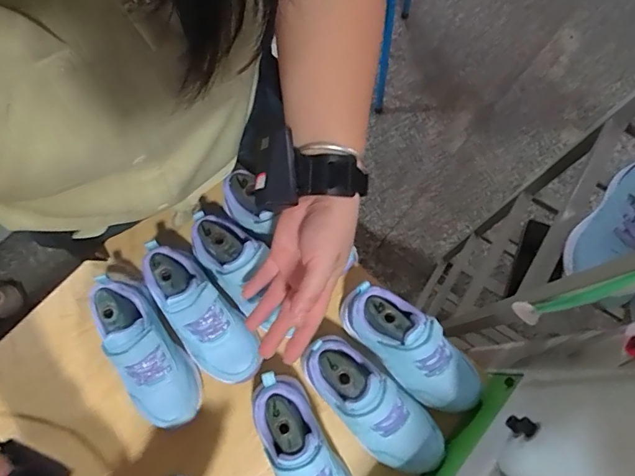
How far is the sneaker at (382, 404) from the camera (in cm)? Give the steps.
Edges: (307, 349), (438, 466)
True size across the line of sight ~ 19.0 cm
Apparent size = sqrt((438 - 307)**2 + (466 - 349)**2) = 176 px
Focal length ~ 450 px
Depth = focal length * true size / apparent size = 450 * 19.0 / 176 = 48.6 cm
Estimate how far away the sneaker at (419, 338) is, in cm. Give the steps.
Edges: (354, 289), (475, 406)
True size across the line of sight ~ 18.6 cm
Apparent size = sqrt((475 - 354)**2 + (406 - 289)**2) = 168 px
Depth = focal length * true size / apparent size = 450 * 18.6 / 168 = 49.8 cm
